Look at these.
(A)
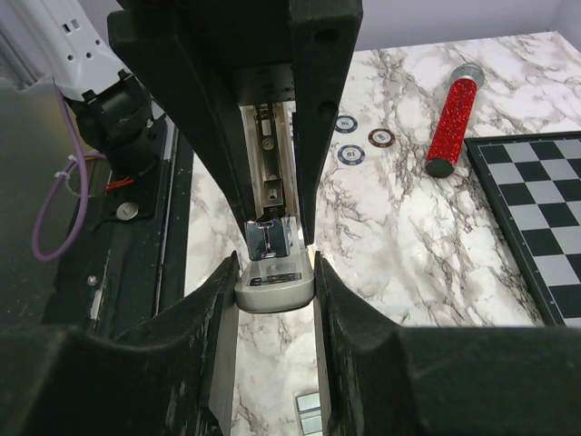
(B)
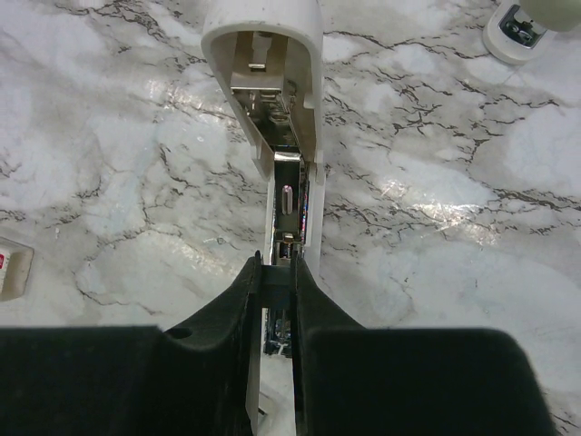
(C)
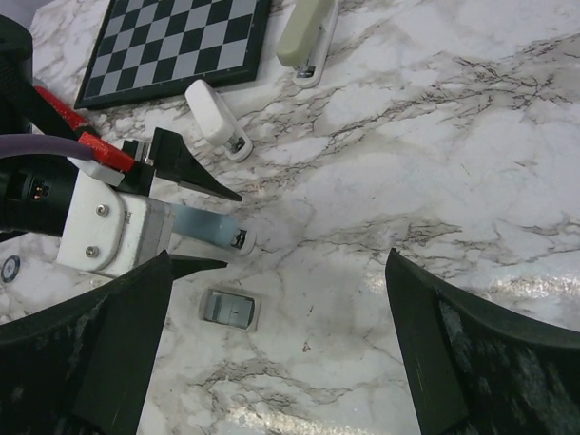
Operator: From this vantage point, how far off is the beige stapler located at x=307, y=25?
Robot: 34.8 cm
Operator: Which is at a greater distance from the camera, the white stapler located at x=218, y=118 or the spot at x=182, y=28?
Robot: The spot at x=182, y=28
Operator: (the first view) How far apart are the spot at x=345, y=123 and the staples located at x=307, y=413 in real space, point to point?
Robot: 41.3 cm
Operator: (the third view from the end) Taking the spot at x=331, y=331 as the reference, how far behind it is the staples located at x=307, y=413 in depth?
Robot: 24.7 cm
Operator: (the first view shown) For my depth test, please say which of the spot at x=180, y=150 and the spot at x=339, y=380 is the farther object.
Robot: The spot at x=180, y=150
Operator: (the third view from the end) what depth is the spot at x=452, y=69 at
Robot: 63.8 cm
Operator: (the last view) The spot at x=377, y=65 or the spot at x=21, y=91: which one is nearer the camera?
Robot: The spot at x=21, y=91
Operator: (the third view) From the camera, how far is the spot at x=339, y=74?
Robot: 37.3 cm
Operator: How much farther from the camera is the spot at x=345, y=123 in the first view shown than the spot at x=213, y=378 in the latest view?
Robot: 22.7 cm
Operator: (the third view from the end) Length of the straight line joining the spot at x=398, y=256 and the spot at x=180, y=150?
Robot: 35.9 cm
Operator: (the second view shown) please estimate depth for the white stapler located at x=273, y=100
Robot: 9.6 cm
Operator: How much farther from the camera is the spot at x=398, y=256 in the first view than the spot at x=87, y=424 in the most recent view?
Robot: 33.7 cm
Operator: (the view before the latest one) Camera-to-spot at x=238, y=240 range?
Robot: 19.9 cm
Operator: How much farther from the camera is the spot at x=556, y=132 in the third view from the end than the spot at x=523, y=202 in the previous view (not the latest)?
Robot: 32.2 cm
